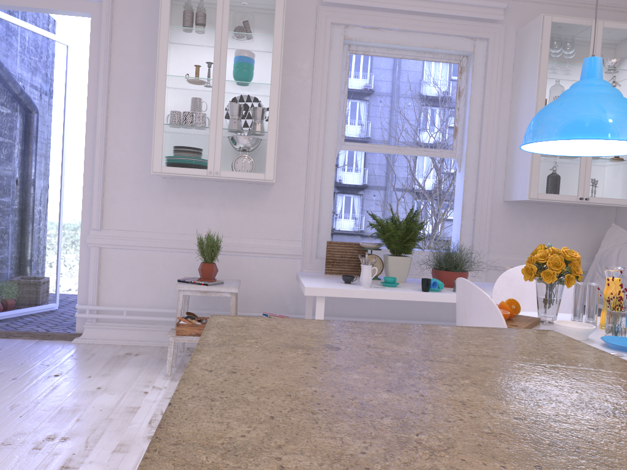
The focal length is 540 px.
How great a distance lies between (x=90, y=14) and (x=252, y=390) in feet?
13.6

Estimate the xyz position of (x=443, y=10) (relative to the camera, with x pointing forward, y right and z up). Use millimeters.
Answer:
(4042, 964, 1675)

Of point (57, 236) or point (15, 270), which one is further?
point (57, 236)

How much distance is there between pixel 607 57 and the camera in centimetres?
386

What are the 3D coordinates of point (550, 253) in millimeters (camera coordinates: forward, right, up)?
(2305, 1005, -79)

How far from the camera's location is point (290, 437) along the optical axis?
47 cm

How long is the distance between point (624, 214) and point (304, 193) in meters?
2.51

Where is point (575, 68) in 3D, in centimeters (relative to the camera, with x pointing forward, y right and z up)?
(385, 185, 118)

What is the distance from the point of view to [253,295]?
4091 mm

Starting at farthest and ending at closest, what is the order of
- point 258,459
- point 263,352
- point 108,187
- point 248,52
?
point 108,187, point 248,52, point 263,352, point 258,459

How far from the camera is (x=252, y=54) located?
11.9 feet

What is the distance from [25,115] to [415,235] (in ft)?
10.9

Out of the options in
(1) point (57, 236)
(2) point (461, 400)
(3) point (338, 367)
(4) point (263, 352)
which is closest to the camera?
(2) point (461, 400)

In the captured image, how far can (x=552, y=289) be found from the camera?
2297 mm

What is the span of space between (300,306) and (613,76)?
110 inches

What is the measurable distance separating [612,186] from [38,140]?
4.57 metres

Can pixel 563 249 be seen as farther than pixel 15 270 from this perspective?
No

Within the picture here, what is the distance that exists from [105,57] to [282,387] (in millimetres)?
3878

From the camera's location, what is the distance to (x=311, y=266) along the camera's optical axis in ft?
13.5

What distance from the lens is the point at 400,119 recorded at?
14.1ft

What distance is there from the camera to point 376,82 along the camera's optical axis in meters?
4.26

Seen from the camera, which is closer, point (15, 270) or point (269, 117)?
point (269, 117)

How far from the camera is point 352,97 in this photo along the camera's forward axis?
4246mm
